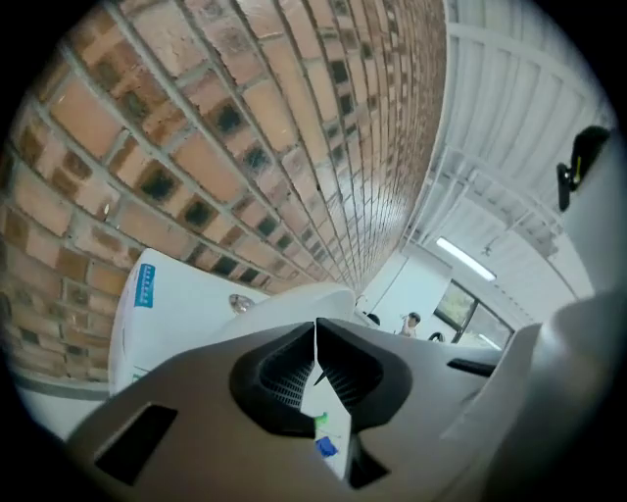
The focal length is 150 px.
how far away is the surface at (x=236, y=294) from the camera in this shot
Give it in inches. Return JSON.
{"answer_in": 9.9}

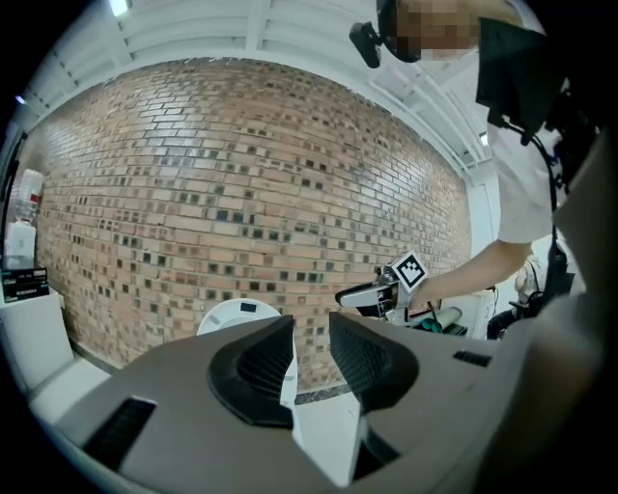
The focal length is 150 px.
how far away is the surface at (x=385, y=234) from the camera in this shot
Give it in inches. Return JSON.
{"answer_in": 36.2}

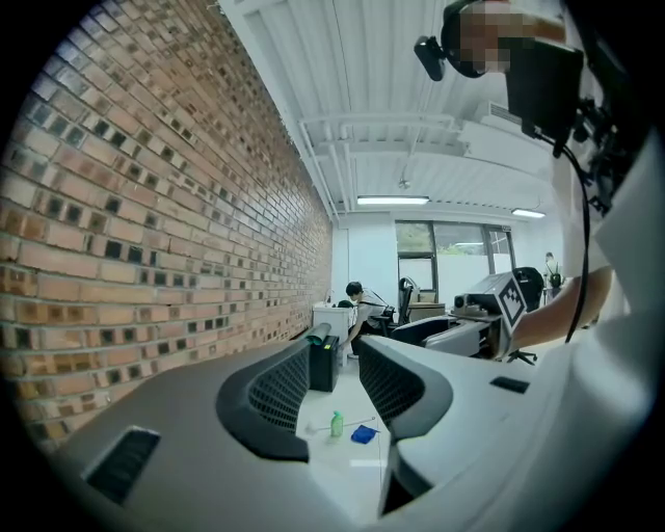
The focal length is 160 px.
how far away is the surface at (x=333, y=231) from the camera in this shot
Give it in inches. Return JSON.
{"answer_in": 138.4}

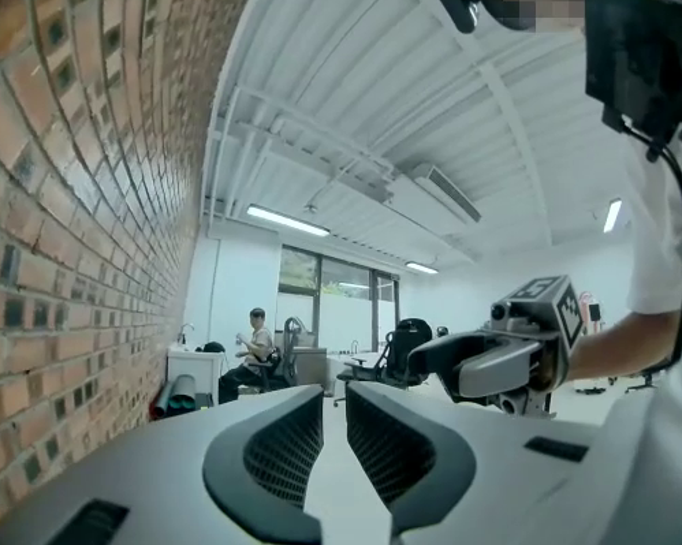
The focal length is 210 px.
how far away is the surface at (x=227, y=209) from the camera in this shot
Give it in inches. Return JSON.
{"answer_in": 107.8}

